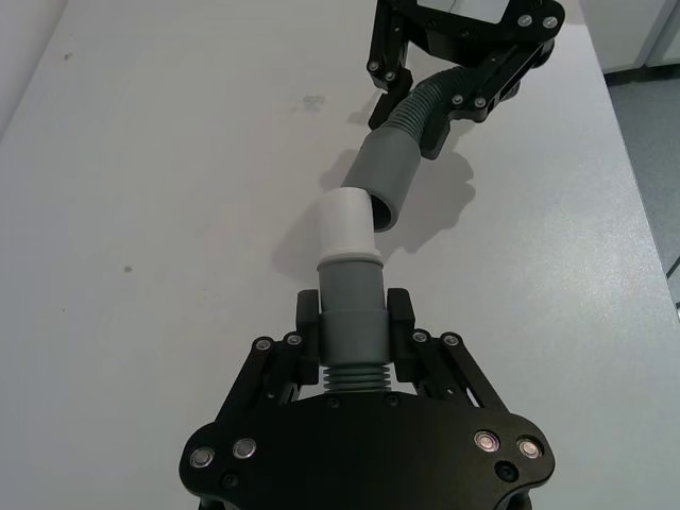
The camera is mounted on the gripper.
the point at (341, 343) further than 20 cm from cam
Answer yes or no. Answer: no
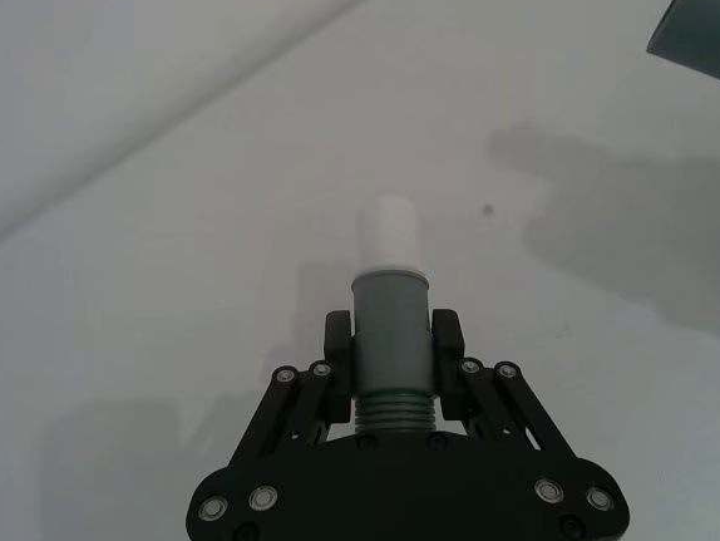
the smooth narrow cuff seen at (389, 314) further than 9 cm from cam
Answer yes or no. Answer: yes
